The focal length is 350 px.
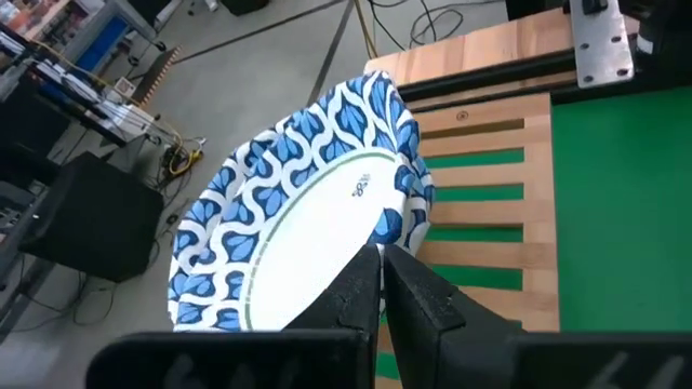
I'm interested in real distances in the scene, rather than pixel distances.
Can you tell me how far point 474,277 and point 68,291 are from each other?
11.090 feet

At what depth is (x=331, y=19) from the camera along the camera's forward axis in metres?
2.892

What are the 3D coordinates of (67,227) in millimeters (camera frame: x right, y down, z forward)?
(-1597, 158, 1967)

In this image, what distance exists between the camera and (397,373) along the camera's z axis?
0.189m

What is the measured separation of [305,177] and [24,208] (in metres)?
2.530

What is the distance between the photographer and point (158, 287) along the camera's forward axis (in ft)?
7.266

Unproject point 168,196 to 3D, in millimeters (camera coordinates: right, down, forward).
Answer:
(-1457, -29, 2811)

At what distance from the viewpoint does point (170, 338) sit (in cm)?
3.5

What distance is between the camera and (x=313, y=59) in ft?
8.886

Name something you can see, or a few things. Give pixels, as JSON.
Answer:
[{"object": "blue patterned plate", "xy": [292, 233]}]

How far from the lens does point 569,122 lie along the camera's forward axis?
0.409 metres

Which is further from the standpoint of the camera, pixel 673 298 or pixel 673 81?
pixel 673 81

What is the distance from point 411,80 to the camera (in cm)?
57.7

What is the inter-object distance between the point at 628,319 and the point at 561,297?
5.0 centimetres

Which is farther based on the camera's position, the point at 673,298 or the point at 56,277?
the point at 56,277

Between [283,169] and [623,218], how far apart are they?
322mm

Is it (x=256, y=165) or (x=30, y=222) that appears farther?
(x=30, y=222)

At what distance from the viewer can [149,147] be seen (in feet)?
11.349
